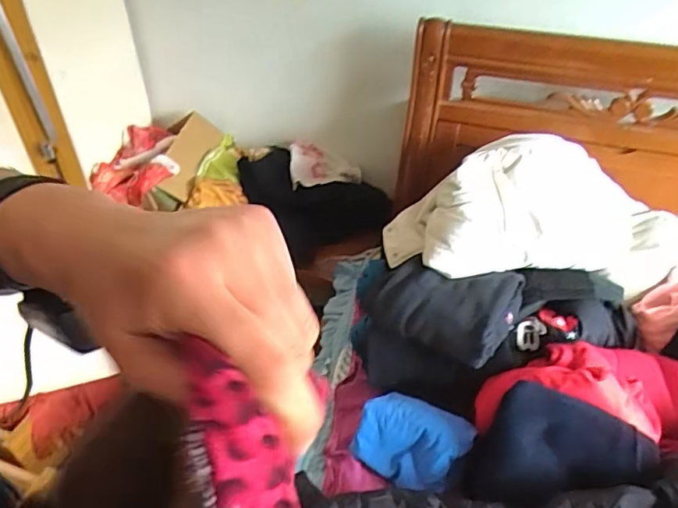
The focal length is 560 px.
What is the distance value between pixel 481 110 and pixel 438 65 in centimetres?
15.2

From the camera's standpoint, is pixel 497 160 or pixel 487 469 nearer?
pixel 487 469

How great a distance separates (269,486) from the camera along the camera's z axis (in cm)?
17.3

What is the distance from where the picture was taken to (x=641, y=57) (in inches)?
45.89

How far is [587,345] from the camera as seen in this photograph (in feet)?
3.34

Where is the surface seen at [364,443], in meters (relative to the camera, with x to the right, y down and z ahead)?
(0.046, 0.344, 1.008)

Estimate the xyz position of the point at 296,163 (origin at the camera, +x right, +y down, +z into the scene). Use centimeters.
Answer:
(-12.1, -26.0, 159.3)

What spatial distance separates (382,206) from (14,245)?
4.440 feet

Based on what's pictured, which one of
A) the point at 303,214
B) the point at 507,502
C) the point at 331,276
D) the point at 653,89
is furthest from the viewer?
the point at 303,214

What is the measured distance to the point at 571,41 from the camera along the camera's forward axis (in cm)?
117.9

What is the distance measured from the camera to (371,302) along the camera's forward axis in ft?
3.80

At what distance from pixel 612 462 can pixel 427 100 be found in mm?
841

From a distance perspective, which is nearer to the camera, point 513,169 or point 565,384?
point 565,384

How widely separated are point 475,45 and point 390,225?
42.9 centimetres

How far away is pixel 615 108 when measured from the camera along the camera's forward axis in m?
1.22

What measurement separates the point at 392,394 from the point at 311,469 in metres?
0.20

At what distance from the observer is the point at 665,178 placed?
1253 millimetres

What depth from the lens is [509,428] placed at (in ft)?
2.95

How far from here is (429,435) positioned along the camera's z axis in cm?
96.2

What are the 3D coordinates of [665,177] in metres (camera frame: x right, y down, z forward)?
(0.724, -0.171, 1.252)

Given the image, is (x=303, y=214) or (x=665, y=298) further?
(x=303, y=214)

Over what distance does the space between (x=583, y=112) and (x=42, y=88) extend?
42.56 inches

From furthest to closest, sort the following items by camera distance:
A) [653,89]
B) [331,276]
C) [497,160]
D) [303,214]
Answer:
[303,214] → [331,276] → [653,89] → [497,160]
